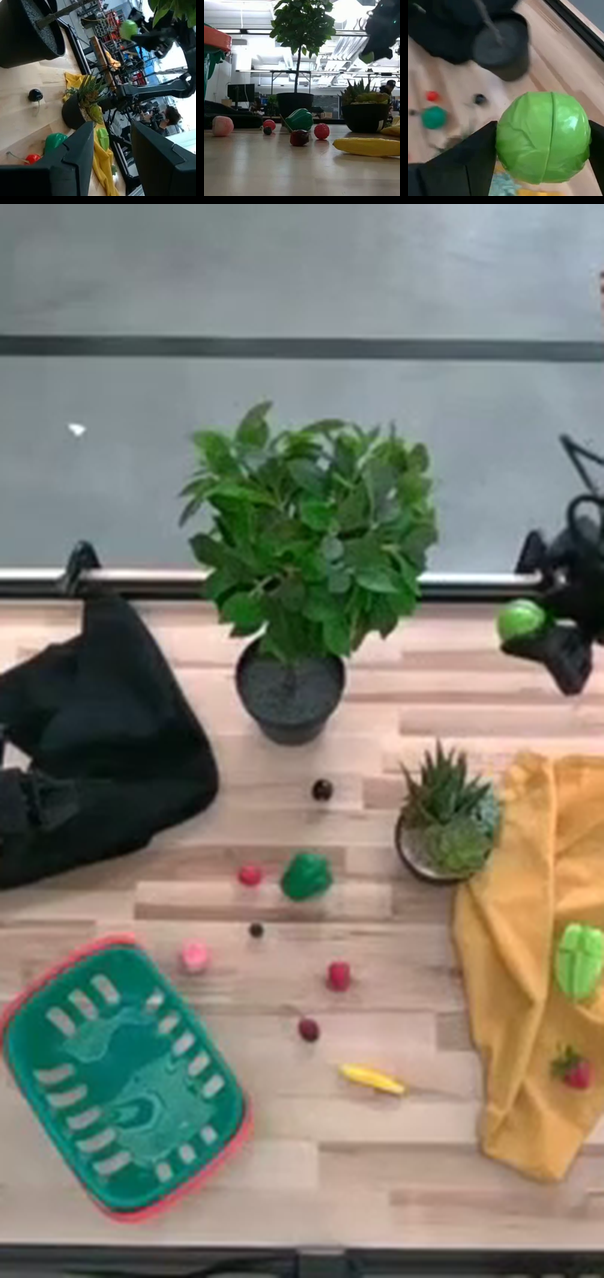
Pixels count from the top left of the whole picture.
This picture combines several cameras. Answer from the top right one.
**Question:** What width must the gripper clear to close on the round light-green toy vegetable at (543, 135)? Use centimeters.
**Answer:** 5.0 cm

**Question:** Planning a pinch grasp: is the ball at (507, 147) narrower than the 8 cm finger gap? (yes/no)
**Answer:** yes

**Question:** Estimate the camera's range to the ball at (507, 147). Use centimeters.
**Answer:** 8.9 cm

